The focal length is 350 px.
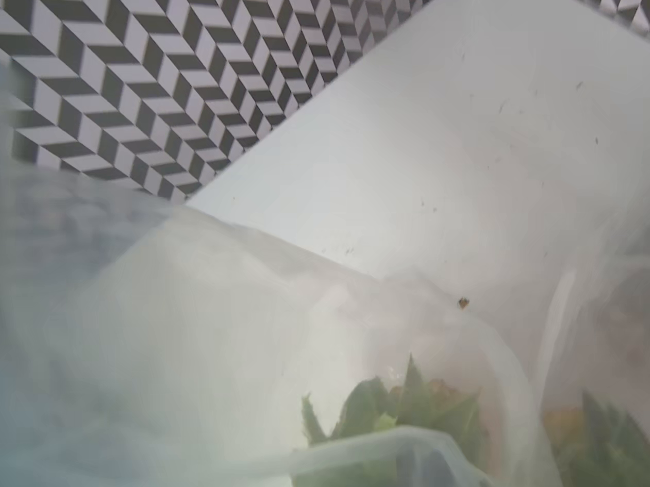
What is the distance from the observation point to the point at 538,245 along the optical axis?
11.87 inches

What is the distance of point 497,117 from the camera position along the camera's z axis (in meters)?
0.38

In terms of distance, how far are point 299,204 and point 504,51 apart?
31.1 cm

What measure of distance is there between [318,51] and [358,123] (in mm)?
119

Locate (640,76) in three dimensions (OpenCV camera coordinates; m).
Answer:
(0.356, -0.180, 0.339)

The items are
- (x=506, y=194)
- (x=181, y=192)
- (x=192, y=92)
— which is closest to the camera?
(x=506, y=194)

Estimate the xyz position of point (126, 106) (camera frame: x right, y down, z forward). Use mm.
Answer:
(-196, -130, 421)

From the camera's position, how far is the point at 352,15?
481 mm

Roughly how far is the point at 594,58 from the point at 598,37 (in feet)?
0.10

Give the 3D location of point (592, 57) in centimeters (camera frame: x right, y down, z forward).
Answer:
(31.6, -20.8, 36.7)

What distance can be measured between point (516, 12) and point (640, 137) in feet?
0.76

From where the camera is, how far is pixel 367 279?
354 mm

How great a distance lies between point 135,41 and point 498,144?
14.68 inches

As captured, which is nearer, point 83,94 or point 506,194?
point 506,194

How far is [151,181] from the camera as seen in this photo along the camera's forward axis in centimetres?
48.4

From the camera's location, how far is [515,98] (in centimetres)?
37.9

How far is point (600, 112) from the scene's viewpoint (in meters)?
0.34

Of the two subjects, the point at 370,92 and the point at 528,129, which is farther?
the point at 370,92

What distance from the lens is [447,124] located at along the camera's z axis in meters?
0.39

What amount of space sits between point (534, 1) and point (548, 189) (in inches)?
10.98

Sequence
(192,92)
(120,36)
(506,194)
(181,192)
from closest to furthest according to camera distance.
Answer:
(506,194) → (120,36) → (192,92) → (181,192)

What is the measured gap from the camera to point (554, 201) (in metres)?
0.31

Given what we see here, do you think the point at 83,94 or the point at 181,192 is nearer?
the point at 83,94
